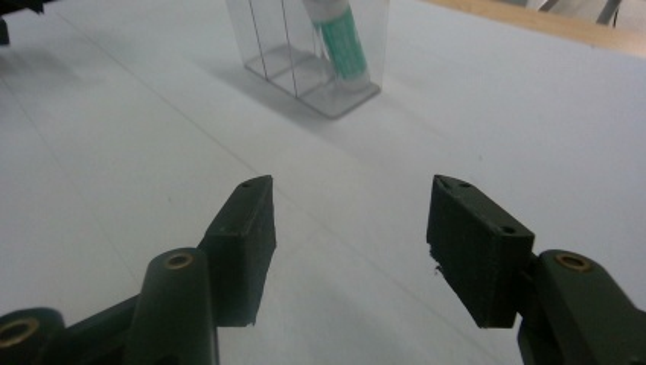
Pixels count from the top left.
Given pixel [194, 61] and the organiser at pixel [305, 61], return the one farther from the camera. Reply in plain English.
Of pixel [194, 61] and the organiser at pixel [305, 61], the one with the larger depth is pixel [194, 61].
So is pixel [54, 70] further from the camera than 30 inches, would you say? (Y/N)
N
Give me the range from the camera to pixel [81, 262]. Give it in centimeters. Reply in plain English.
From where the picture was taken, pixel [81, 262] is about 18.6 centimeters away.
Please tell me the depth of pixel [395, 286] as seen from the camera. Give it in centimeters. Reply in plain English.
Pixel [395, 286] is at a depth of 16.5 centimeters.
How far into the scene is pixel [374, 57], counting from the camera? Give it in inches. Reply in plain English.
The estimated depth of pixel [374, 57] from the camera is 10.2 inches.
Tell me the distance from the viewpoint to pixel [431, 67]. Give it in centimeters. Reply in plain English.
Pixel [431, 67] sits 29.2 centimeters from the camera.
